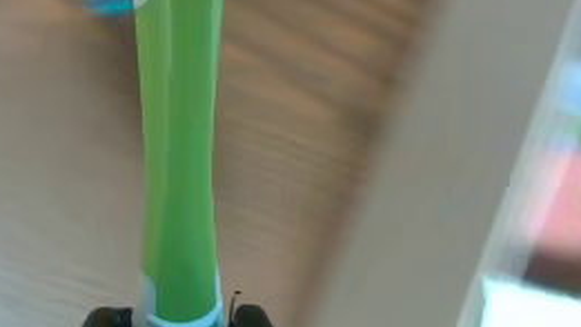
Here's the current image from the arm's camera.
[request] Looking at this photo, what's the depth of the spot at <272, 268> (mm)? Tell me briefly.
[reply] Depth: 275 millimeters.
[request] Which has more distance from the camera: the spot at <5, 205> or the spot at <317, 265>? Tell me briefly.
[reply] The spot at <317, 265> is deeper.
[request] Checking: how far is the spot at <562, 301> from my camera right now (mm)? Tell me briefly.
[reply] Looks like 285 millimeters.
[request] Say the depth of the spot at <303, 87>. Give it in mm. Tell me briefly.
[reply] The spot at <303, 87> sits about 275 millimeters away.
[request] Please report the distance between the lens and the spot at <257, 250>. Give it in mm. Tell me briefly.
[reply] 273 millimeters, roughly.
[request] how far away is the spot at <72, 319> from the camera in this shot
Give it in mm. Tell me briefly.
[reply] The depth is 250 millimeters.
